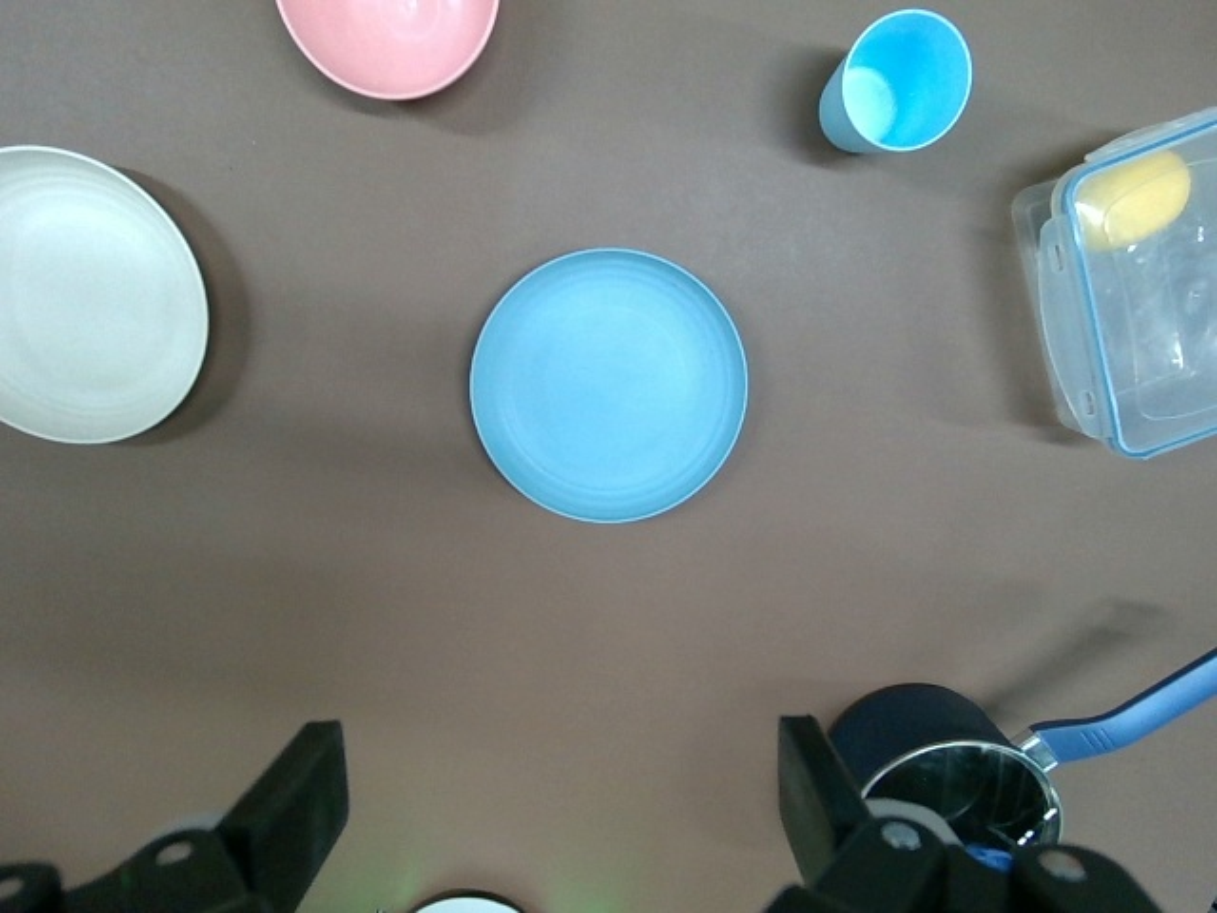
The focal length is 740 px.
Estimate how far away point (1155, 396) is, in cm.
50.4
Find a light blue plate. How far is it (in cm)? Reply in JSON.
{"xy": [609, 385], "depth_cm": 55.0}
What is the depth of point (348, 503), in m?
0.568
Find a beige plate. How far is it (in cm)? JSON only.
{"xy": [86, 295], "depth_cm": 50.6}
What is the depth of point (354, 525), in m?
0.572
